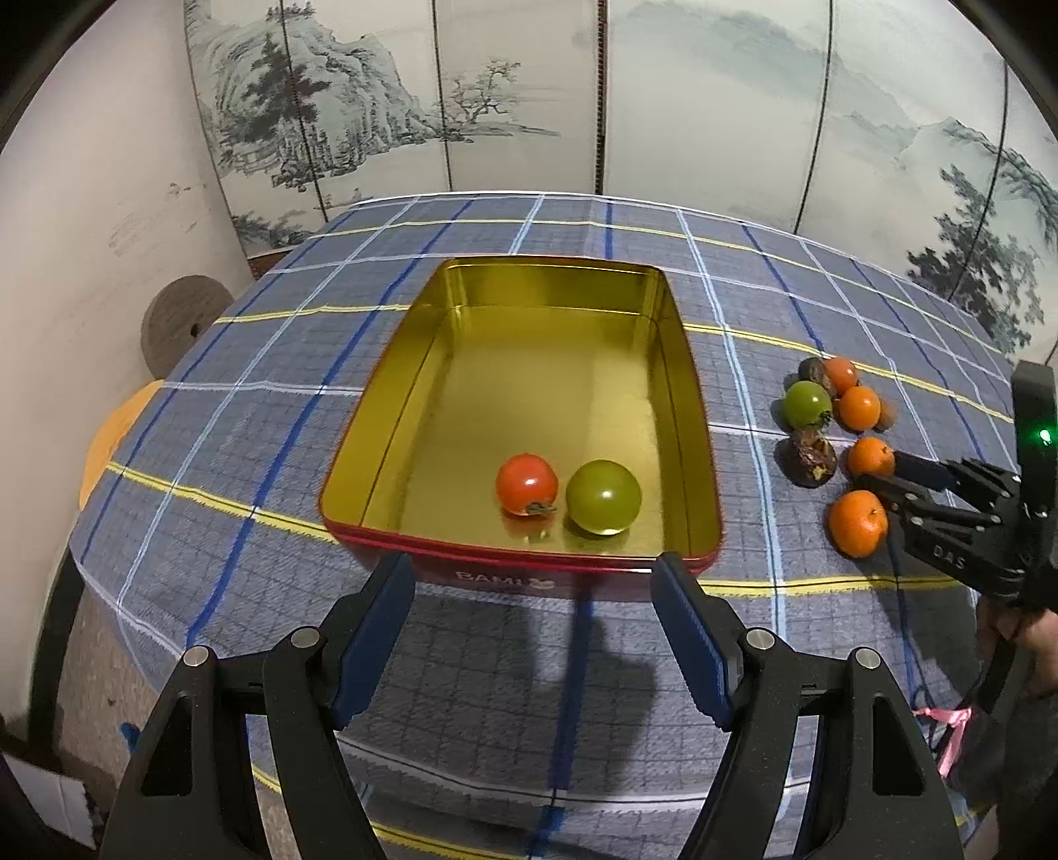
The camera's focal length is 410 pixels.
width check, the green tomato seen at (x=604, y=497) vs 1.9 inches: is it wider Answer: No.
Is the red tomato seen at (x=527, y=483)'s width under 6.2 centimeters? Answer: Yes.
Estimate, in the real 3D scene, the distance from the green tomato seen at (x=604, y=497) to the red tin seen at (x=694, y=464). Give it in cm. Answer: 5.4 centimeters.
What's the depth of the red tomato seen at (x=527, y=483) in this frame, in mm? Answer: 195 millimeters.
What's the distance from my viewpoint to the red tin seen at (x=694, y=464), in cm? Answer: 19.7 centimeters.
